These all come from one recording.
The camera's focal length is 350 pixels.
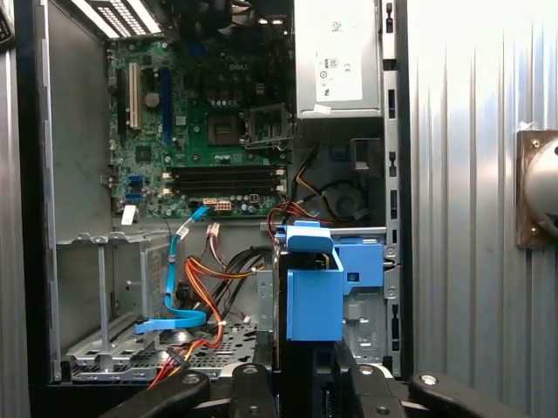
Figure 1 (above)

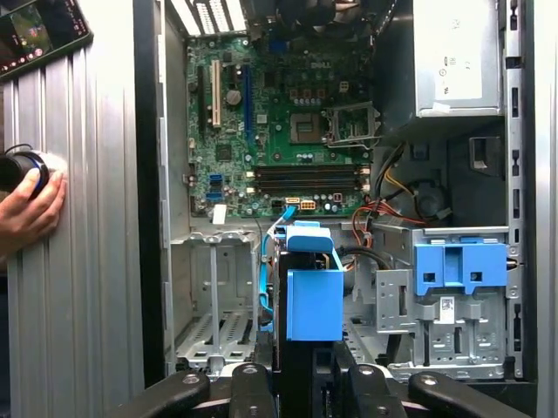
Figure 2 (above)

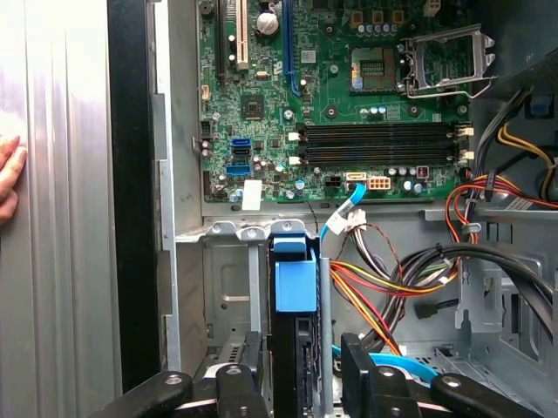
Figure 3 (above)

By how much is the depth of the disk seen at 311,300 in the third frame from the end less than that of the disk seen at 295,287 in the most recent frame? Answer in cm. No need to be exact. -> 6 centimetres
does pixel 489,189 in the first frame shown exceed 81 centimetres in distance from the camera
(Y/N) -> N
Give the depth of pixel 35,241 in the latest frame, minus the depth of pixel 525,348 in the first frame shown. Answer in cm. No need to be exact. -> -14 centimetres
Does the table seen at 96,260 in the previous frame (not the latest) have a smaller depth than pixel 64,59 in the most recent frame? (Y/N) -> N
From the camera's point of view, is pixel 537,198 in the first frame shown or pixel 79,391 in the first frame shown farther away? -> pixel 537,198 in the first frame shown
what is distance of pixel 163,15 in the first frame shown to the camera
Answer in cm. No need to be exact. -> approx. 37 centimetres
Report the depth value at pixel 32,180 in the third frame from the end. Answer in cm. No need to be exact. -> approx. 31 centimetres
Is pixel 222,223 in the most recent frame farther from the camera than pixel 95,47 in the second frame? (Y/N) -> N
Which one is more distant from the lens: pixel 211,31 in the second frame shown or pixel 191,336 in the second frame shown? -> pixel 211,31 in the second frame shown
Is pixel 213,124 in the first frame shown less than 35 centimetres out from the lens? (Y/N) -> N
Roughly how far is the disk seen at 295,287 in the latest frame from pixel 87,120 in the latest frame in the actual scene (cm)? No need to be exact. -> approx. 29 centimetres
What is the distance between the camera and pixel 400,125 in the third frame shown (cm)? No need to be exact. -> approx. 31 centimetres
